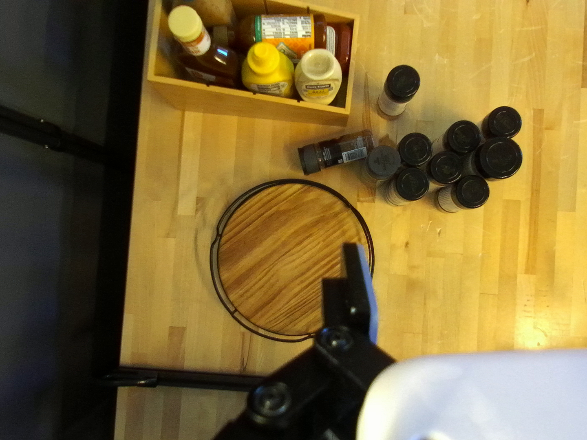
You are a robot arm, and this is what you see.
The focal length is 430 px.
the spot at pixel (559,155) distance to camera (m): 0.66
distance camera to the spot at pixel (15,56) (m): 0.66
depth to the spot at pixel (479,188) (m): 0.56
